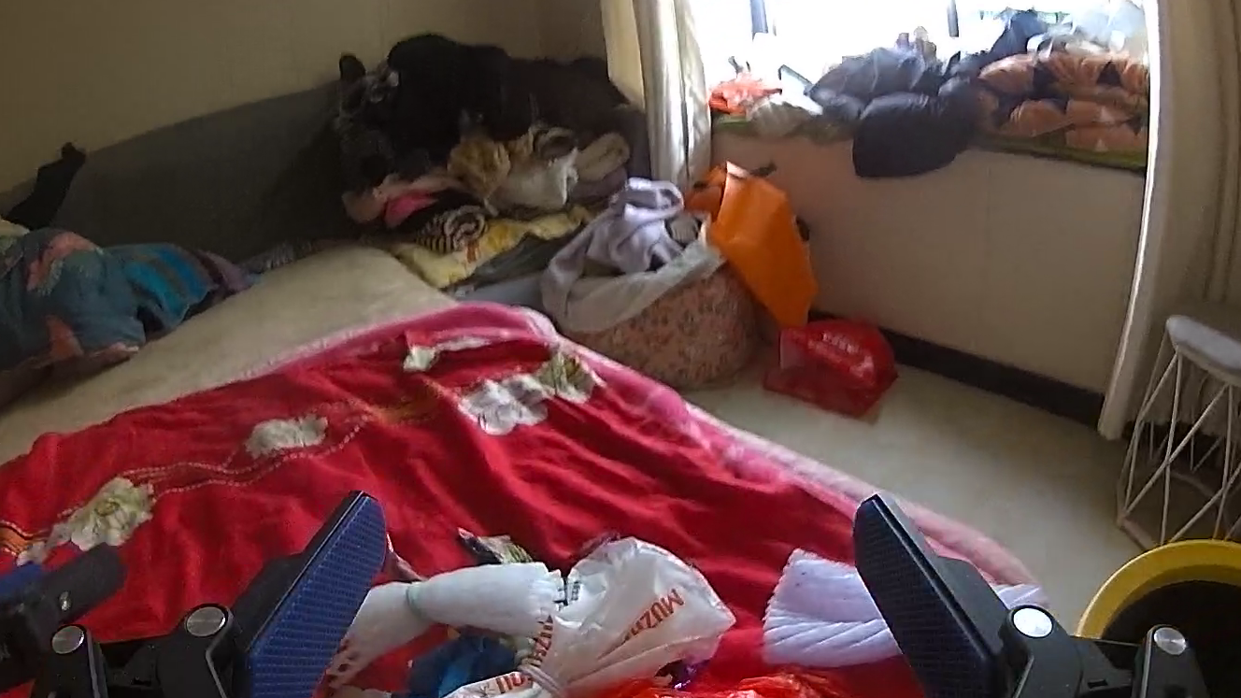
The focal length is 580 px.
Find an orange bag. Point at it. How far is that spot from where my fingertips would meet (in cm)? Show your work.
Where the fingertips would meet: at (626, 498), depth ≈ 12.9 cm
Orange bag: at (752, 231), depth ≈ 147.8 cm
Forward = object depth − fingertip depth = 147.8 − 12.9 = 134.9 cm
Right of the fingertips ≈ 34.6 cm
Down from the fingertips ≈ -32.6 cm
Distance = √(forward² + right² + down²) = √(134.9² + 34.6² + (-32.6)²) = 143.0 cm
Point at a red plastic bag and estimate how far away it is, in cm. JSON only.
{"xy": [835, 365], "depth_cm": 141.7}
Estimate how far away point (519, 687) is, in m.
0.205
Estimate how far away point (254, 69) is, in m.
1.785
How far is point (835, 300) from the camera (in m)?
1.686
